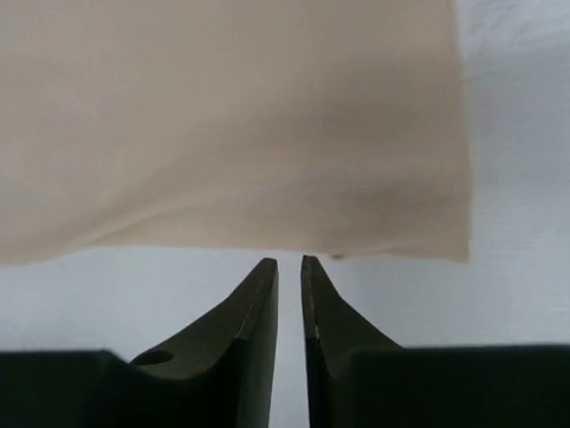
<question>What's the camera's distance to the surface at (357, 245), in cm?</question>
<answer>21.2 cm</answer>
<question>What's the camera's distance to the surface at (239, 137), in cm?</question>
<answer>21.7 cm</answer>
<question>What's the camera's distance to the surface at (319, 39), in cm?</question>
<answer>18.1 cm</answer>
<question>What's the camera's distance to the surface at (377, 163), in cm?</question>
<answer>19.1 cm</answer>
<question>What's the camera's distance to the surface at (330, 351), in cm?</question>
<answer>7.5 cm</answer>
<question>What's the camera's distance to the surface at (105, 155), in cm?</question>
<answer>26.4 cm</answer>
